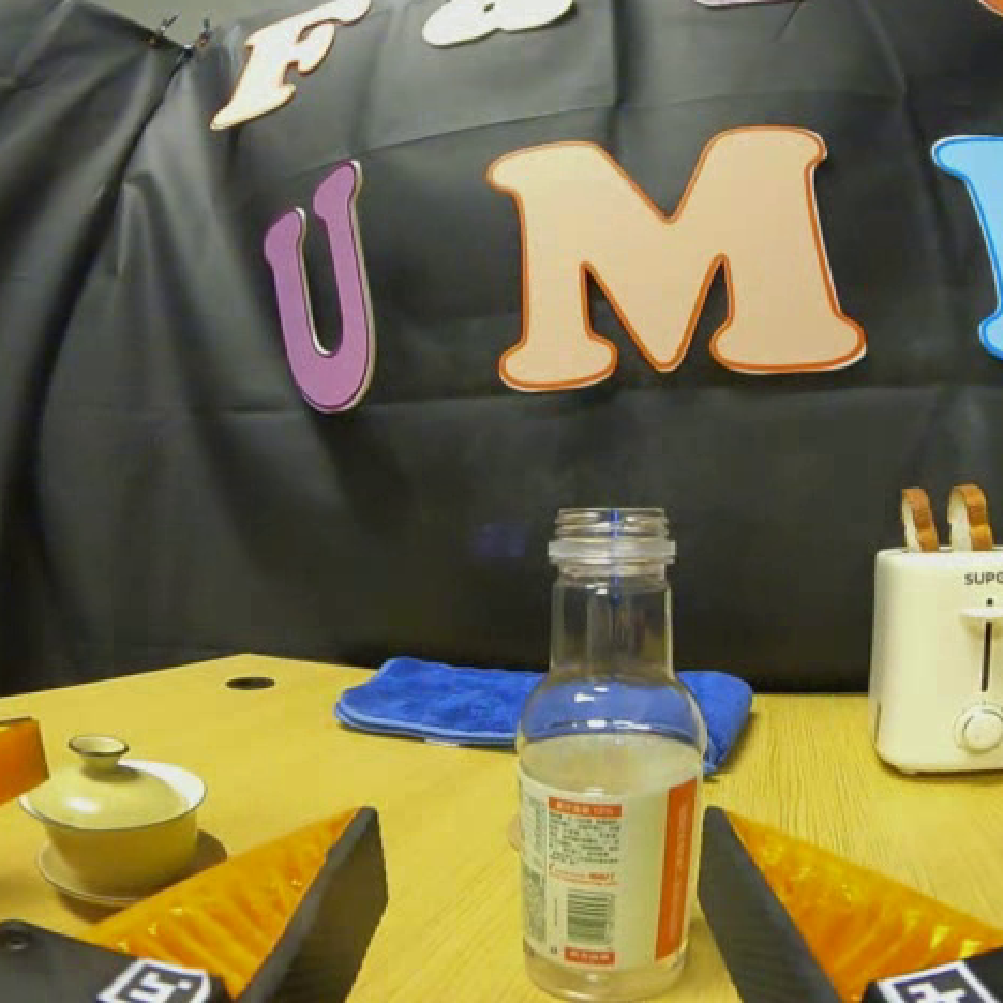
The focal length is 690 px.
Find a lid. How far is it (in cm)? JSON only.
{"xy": [116, 791], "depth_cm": 22.8}
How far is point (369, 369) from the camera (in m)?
0.771
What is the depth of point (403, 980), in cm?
19.8
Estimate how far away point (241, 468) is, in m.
0.853
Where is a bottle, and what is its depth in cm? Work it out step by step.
Pixel: (611, 744)
Edges: (517, 755), (704, 755)
Size in the image = 704 - 517 = 187 px
True size ≈ 5.4 cm
Distance from the camera = focal length · true size / size in the image = 690 · 5.4 / 187 = 19.9 cm
